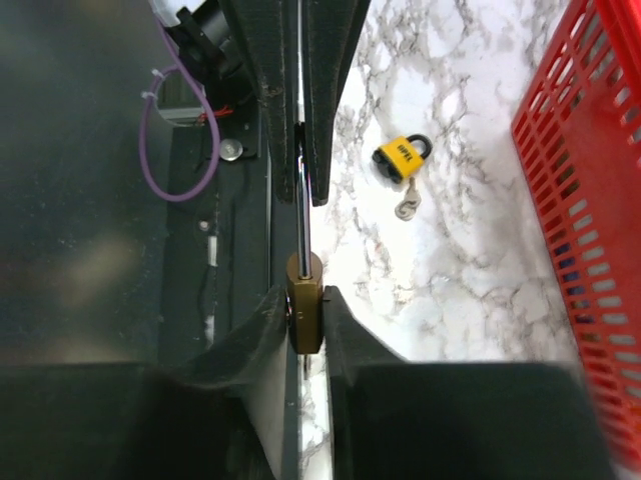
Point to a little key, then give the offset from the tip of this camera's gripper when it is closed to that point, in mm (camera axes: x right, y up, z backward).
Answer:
(405, 207), offset (103, 61, -317)

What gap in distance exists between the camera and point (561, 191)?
382 millimetres

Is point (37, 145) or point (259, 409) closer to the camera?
point (259, 409)

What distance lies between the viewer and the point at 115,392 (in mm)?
33

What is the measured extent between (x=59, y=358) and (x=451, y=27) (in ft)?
2.098

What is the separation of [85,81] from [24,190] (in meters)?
0.168

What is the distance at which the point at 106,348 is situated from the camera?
44.6 centimetres

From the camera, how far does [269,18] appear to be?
3.49 inches

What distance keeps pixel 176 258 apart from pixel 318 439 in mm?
259

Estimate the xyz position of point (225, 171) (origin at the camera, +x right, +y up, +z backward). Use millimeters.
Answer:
(-121, 88, -489)

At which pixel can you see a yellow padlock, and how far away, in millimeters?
[402,156], 452 millimeters

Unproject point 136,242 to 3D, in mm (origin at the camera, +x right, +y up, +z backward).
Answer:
(-226, 0, -474)

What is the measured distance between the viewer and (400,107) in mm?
498

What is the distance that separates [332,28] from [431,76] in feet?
1.533

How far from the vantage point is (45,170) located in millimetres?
503

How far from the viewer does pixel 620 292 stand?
1.054ft

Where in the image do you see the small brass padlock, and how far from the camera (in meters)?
(303, 318), 0.127 meters

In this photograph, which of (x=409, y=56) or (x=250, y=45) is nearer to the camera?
(x=250, y=45)

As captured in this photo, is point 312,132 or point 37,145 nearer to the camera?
point 312,132

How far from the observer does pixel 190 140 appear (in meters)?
0.501
